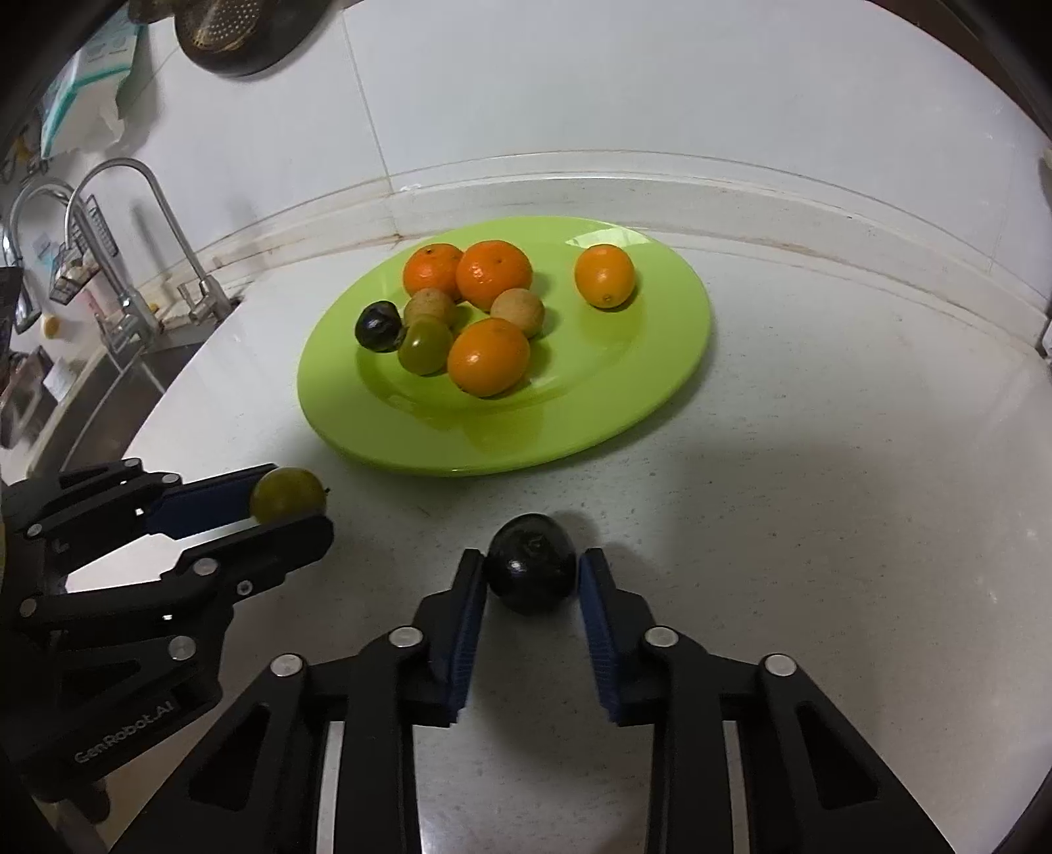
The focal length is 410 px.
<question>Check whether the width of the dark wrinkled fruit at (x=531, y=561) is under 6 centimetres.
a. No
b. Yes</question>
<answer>b</answer>
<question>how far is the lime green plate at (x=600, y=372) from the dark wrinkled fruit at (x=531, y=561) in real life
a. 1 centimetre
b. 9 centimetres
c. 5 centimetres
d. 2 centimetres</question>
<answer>b</answer>
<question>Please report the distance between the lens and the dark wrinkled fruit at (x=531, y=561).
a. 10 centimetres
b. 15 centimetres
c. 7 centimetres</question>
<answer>a</answer>
